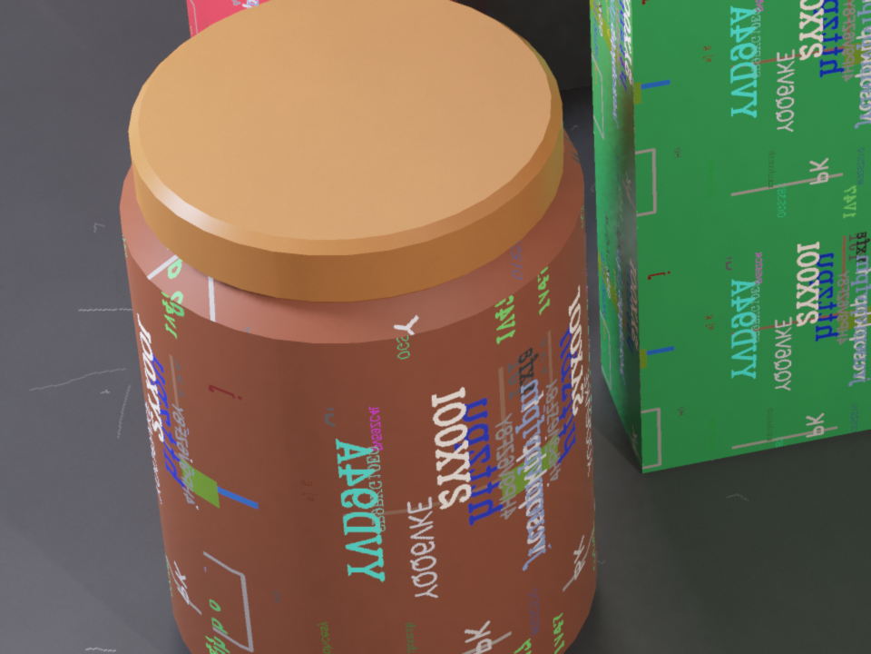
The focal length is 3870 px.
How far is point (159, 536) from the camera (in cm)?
83.3
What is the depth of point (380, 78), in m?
0.738
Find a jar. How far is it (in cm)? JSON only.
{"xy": [364, 333], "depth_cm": 71.1}
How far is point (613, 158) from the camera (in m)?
0.805
